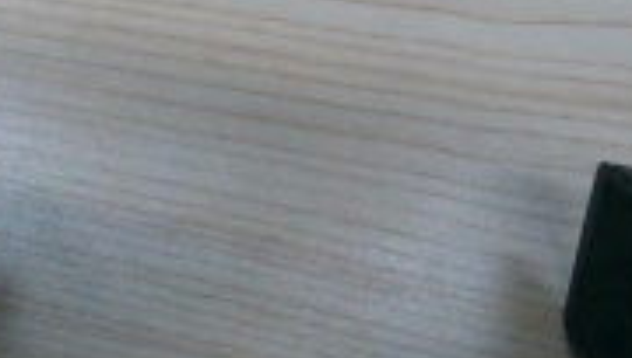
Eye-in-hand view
Quick sanity check: point column 352, row 184 more than 0.07 meters out from the camera? (Y/N)
Y

distance from camera to point column 373, row 107 in metres?
0.119 meters

Estimate how far from the lens point column 43, row 236 is. Use metres.
0.102 meters

